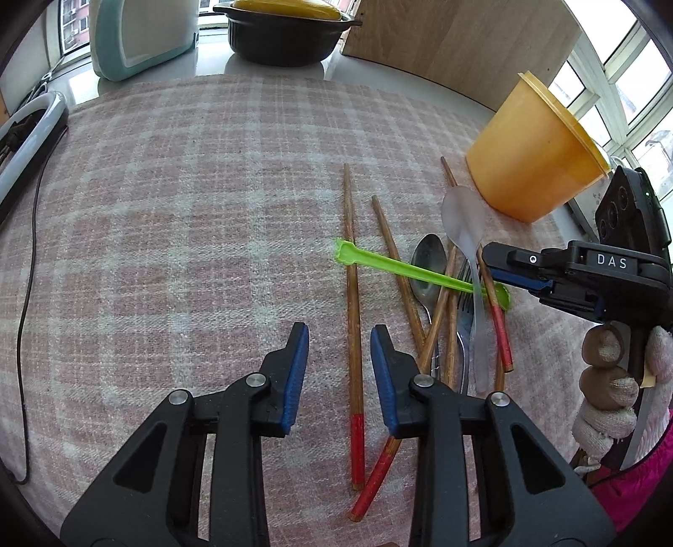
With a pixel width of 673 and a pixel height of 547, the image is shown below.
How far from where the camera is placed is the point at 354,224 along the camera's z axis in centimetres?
17.8

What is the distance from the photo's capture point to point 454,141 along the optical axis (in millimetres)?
287

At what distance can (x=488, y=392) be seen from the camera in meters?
0.155

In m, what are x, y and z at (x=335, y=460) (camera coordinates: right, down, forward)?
(-0.001, 0.106, 0.112)

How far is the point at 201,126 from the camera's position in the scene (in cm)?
17.3

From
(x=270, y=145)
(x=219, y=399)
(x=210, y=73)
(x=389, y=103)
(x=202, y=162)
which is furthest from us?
(x=389, y=103)

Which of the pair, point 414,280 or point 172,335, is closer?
point 172,335

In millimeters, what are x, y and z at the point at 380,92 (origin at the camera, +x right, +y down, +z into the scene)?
(57, -227, 282)

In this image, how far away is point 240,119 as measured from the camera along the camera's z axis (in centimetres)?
18.8

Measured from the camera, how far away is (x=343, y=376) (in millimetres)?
134

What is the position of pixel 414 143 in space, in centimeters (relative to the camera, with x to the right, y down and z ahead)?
(8.3, -13.1, 24.8)

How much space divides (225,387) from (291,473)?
5.9 cm

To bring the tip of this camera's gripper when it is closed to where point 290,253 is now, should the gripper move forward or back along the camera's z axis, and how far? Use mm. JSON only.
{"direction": "forward", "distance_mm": 23}

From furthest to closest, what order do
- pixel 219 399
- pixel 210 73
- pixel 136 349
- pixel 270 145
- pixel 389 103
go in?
pixel 389 103 → pixel 210 73 → pixel 270 145 → pixel 136 349 → pixel 219 399

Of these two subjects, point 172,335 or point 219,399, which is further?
point 172,335

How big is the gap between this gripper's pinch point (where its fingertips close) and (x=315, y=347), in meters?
0.016

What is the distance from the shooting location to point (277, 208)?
0.163m

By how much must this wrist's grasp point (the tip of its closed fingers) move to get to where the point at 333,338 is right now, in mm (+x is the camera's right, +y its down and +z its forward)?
(-2, 6, 11)

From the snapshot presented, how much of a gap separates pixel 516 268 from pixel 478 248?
0.118ft

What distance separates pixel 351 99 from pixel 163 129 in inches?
7.94

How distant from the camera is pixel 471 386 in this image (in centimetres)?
15.4

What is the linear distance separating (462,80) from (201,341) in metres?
0.610

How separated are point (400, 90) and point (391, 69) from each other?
9.2 centimetres

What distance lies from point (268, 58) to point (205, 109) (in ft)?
0.420

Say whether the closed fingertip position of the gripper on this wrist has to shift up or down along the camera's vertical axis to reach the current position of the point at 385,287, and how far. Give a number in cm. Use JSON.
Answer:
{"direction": "up", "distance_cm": 2.1}

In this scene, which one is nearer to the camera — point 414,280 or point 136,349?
point 136,349

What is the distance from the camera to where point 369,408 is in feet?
0.427
